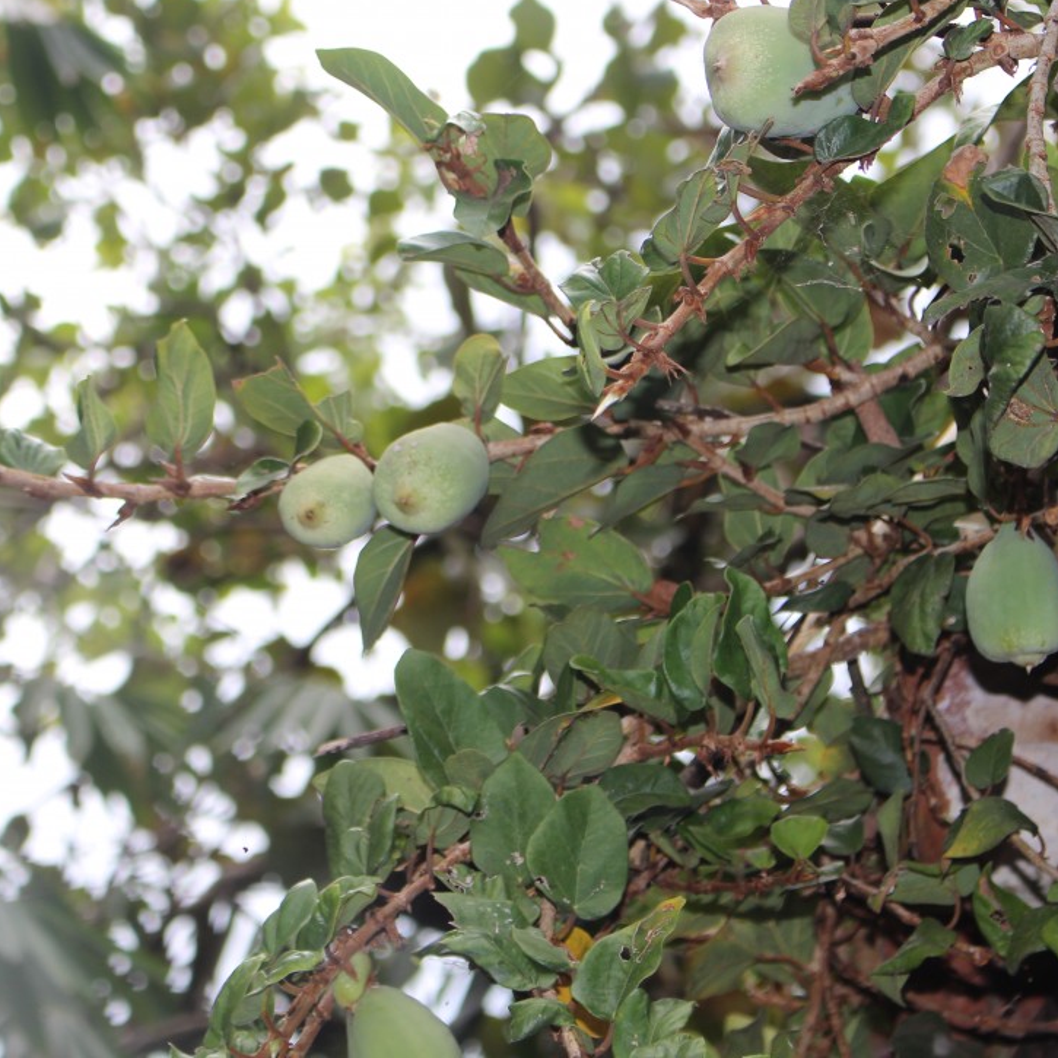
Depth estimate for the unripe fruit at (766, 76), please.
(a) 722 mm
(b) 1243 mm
(a) 722 mm
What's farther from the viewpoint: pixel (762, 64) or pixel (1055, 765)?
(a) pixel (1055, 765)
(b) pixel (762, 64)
(a) pixel (1055, 765)
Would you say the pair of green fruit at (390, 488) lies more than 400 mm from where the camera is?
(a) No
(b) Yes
(b) Yes
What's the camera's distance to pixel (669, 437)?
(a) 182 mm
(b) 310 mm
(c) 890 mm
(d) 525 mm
(c) 890 mm
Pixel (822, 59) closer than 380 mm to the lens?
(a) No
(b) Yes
(a) No
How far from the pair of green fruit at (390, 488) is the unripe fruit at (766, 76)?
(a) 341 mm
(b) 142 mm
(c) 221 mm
(c) 221 mm
